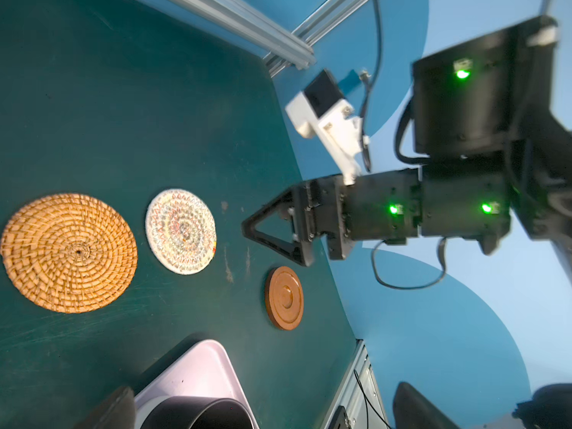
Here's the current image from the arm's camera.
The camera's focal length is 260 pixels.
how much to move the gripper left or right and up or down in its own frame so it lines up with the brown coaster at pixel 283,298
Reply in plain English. The sideways and vertical offset from the gripper's axis to the brown coaster at pixel 283,298 is 39 millimetres to the right and 201 millimetres down.
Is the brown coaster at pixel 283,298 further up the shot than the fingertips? Yes.
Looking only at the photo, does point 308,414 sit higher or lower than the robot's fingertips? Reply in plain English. Point 308,414 is lower in the photo.
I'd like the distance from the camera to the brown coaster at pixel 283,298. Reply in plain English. The depth is 467 millimetres.
